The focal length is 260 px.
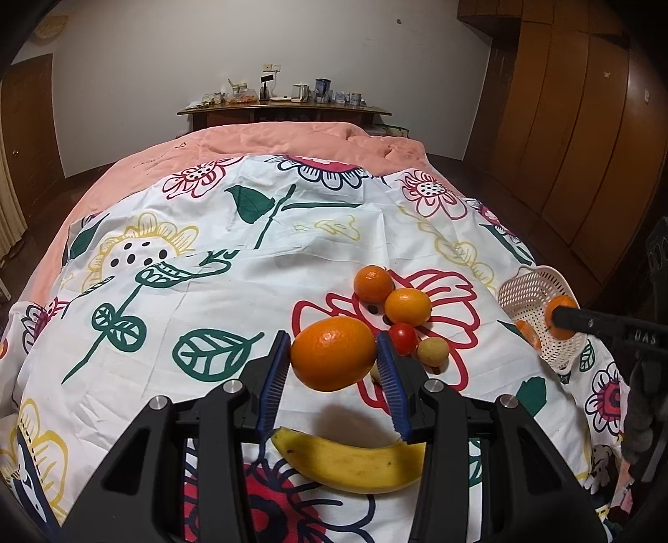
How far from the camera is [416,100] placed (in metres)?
2.421

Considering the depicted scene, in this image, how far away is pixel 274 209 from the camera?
1.230ft

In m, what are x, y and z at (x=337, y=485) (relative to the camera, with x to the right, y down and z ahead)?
(0.003, 0.114, 0.105)

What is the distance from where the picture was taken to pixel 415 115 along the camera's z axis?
2.565 metres

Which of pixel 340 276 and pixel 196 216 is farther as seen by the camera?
pixel 196 216

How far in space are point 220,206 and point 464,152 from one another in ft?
12.007

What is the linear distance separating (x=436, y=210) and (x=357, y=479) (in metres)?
0.545

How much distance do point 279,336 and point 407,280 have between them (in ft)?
0.667

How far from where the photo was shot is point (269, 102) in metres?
2.001

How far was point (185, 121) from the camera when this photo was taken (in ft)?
6.904

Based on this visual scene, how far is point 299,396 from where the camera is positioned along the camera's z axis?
159mm

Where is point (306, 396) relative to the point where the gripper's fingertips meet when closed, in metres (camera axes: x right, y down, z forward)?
(-0.016, 0.048, 0.030)

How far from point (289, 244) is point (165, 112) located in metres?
2.974

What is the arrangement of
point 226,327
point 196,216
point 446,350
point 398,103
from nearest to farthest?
point 226,327 < point 446,350 < point 196,216 < point 398,103

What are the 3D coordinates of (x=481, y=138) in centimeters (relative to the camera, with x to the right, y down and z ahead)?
(194.9, -176.9, 258.4)

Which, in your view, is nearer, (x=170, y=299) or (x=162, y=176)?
(x=170, y=299)

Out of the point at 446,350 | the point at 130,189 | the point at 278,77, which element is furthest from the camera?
the point at 278,77

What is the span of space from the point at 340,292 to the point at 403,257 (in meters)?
0.097

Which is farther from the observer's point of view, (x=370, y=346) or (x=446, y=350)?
(x=446, y=350)

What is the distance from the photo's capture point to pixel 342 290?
261 millimetres

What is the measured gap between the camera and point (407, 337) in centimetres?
20.7

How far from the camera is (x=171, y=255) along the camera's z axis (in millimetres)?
390

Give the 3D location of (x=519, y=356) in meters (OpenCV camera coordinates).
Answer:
(0.179, 0.078, 0.187)

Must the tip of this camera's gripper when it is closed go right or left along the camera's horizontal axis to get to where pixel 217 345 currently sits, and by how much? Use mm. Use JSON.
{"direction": "left", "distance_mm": 80}

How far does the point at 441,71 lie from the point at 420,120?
2.455 feet

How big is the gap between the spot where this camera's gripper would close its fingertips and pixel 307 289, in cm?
12.0

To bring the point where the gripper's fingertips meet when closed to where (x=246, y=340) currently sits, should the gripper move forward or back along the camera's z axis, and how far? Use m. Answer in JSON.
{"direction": "forward", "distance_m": 0.045}
